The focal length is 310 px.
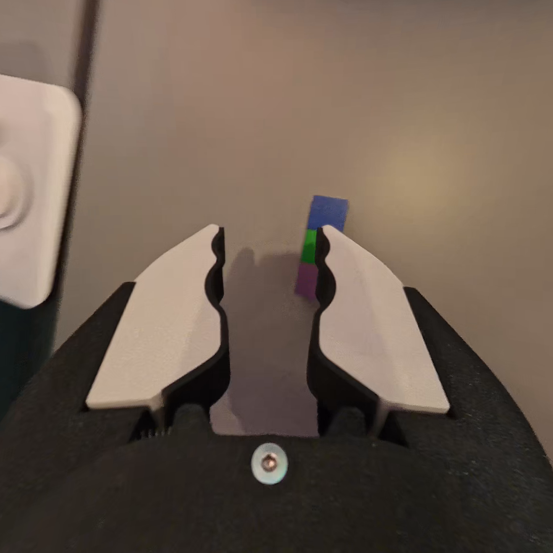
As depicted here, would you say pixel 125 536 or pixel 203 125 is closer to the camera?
pixel 125 536

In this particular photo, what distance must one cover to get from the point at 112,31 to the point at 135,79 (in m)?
0.05

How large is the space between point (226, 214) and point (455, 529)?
0.792 feet

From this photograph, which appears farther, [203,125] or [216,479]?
[203,125]

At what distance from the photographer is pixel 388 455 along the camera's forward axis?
54mm

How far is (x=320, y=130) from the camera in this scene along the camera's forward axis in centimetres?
23.1

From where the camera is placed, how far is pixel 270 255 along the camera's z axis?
257 mm

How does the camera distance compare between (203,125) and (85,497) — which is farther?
(203,125)

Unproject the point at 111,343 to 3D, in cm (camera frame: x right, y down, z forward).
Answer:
(-4.0, 1.5, 7.5)

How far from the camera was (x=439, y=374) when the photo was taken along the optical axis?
0.234 ft

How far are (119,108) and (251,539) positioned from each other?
32.6cm

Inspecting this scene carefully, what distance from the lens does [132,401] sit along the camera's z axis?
64mm

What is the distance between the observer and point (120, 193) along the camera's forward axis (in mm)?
281

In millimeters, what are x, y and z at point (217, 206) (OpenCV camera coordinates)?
(-51, -63, 261)

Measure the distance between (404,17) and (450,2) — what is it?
3.0 centimetres

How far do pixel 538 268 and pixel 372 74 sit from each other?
18.0 centimetres

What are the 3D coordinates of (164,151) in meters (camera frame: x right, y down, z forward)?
(-0.100, -0.114, 0.264)

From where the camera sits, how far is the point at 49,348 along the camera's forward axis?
1.080ft

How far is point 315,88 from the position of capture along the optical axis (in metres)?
0.23

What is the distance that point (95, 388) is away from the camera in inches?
2.59

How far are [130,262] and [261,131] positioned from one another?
0.17 metres
